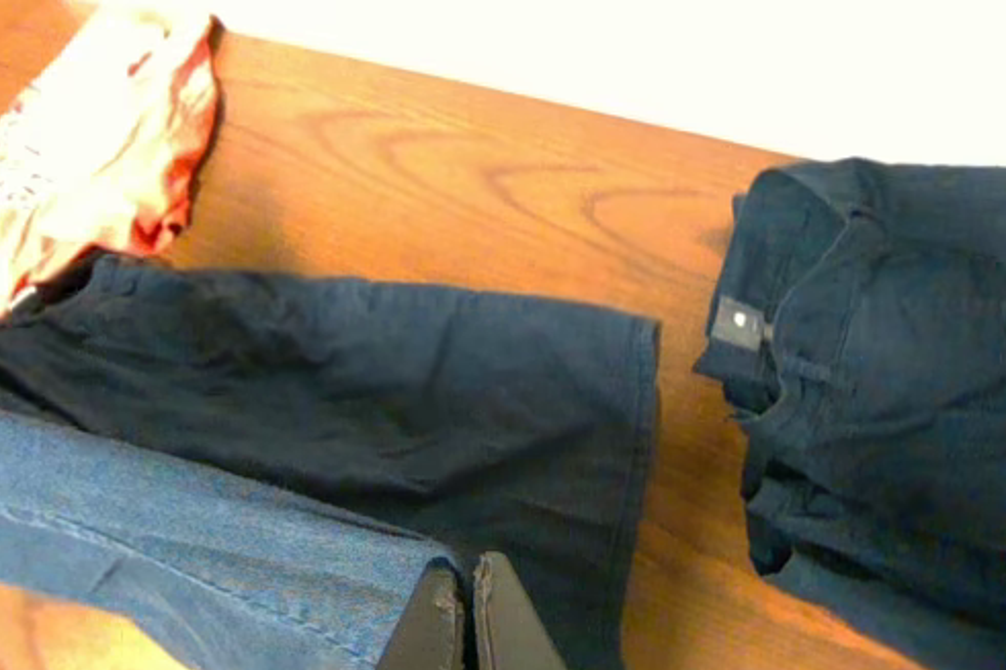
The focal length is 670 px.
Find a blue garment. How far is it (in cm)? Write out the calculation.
Pixel: (914, 357)
Edges: (911, 166), (911, 654)
Size in the image = 654 − 166 = 488 px
True size ≈ 28.7 cm
Depth = focal length × true size ÷ size in the image = 670 × 28.7 ÷ 488 = 39.4 cm
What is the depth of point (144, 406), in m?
0.500
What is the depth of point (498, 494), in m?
0.442
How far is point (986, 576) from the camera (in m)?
0.344
